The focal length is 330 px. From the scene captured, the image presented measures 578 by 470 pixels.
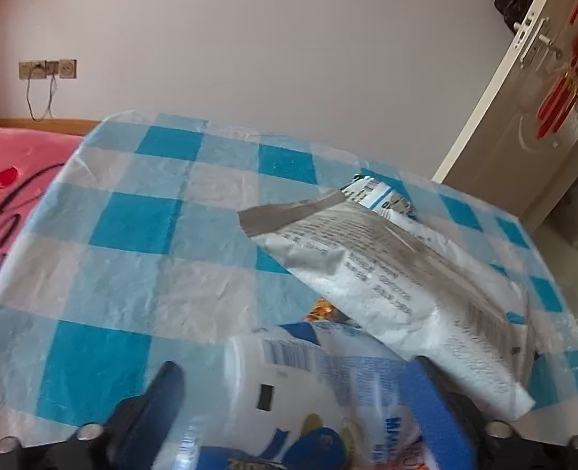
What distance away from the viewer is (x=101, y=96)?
46.45 inches

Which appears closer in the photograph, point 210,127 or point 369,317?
point 369,317

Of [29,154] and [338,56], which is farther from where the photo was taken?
[338,56]

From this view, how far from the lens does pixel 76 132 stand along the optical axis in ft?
4.158

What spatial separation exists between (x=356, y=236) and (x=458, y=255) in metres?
0.090

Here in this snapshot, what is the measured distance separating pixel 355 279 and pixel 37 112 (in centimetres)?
173.2

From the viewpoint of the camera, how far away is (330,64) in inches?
45.80

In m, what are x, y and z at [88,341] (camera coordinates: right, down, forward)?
(-0.106, 0.052, 0.142)

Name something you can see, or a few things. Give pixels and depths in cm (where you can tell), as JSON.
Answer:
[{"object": "large grey-white bag", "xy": [395, 281], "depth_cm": 12.5}, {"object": "door", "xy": [555, 89]}, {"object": "blue-checked table", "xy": [129, 249], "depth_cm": 19.1}]

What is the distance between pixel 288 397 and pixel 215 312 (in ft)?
0.298

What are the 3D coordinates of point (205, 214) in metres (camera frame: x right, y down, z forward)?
(-0.061, -0.016, 0.233)

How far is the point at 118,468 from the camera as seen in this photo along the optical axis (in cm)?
5.5

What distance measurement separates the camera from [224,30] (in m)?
1.051

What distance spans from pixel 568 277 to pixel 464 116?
2.012m

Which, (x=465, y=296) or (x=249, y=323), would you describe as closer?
(x=465, y=296)

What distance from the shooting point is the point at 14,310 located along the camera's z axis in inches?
5.29

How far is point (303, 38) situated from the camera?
1.088m

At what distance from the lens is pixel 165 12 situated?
3.184ft
